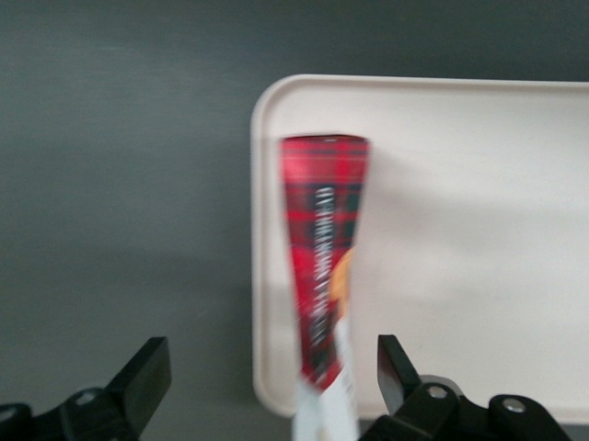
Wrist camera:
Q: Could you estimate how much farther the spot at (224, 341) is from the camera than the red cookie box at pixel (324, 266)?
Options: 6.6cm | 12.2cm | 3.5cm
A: 12.2cm
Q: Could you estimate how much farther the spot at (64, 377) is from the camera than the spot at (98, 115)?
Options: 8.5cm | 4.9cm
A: 4.9cm
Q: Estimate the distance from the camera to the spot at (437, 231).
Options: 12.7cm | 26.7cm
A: 26.7cm
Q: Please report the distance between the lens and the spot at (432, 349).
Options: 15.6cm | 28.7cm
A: 28.7cm
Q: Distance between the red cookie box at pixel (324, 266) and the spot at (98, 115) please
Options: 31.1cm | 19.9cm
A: 19.9cm
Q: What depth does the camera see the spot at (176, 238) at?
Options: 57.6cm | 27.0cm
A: 27.0cm
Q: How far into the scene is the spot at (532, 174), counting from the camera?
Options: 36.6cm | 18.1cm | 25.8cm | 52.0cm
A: 25.8cm
